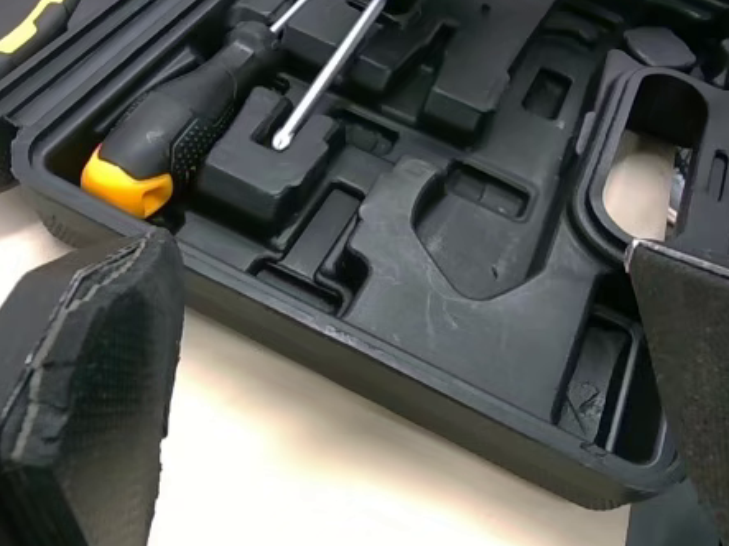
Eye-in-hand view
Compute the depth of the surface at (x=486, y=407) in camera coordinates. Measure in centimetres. ~14.4 cm.
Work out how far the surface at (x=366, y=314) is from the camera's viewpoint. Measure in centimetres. ~16.4 cm.
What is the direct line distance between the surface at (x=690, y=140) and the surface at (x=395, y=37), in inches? ~4.5 in.
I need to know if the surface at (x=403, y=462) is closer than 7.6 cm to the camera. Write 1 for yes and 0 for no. 0
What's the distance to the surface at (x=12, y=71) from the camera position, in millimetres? ~190 mm.
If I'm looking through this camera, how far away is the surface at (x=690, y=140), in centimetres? ~23.9 cm.
